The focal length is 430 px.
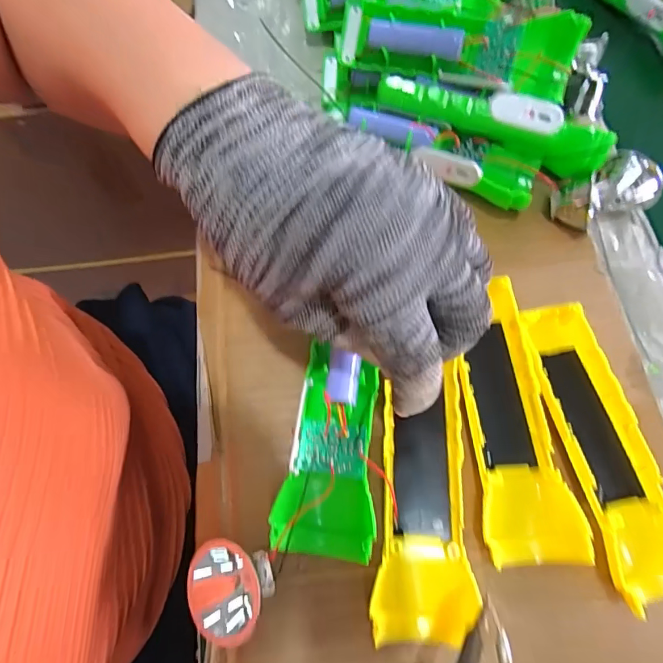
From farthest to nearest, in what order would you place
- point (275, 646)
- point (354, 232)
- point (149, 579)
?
point (149, 579)
point (275, 646)
point (354, 232)

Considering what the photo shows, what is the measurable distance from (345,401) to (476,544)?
10.8 centimetres

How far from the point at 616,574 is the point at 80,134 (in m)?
0.652

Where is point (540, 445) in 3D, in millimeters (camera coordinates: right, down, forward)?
(118, 64, 248)

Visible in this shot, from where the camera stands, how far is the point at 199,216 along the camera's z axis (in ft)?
0.526

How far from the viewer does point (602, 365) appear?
26.2 centimetres

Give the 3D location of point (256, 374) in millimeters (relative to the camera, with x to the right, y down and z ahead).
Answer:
(-47, 26, 272)

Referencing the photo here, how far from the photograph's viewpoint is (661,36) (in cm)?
38.5

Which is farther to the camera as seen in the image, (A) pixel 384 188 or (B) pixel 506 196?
(B) pixel 506 196

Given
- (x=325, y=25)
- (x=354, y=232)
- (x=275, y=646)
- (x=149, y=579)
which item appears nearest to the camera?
(x=354, y=232)

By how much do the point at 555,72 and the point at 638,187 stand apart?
0.099 m

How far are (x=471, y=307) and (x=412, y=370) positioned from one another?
0.107ft

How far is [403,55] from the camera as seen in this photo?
30.6 centimetres

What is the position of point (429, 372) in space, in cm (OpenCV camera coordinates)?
(3.7, 1.6, 16.5)

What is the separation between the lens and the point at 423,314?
0.154m

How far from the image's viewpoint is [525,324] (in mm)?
271

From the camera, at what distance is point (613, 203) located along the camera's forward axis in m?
0.306

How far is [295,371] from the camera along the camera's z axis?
0.272 meters

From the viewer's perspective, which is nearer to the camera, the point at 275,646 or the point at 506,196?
the point at 275,646

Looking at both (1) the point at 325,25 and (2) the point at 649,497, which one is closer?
(2) the point at 649,497

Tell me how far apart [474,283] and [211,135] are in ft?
0.361

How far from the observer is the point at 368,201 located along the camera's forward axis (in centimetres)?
13.9

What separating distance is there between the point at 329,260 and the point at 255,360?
0.149 meters
